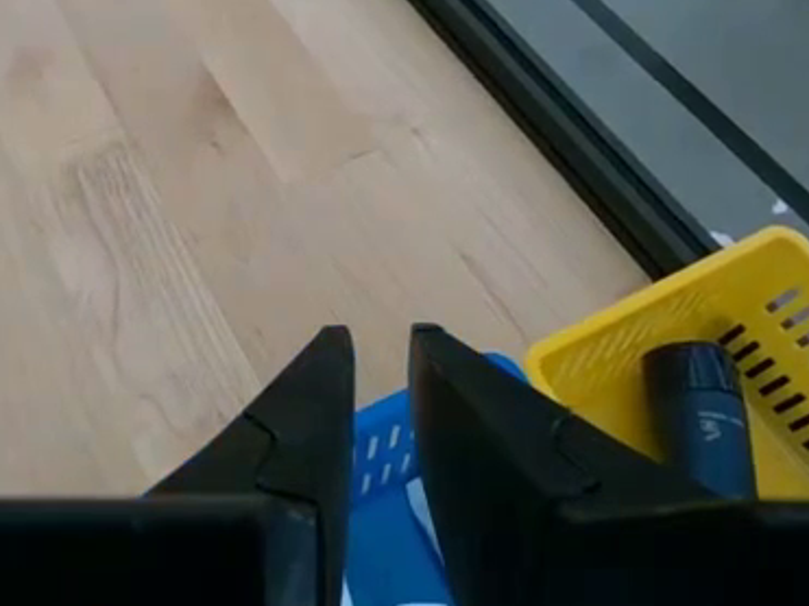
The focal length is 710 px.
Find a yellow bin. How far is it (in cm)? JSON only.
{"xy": [797, 328], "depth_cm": 22.8}
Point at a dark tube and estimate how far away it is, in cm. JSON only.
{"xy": [692, 408], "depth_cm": 21.9}
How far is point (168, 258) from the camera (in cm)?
26.5
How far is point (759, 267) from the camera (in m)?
0.228
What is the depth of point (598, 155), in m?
0.285
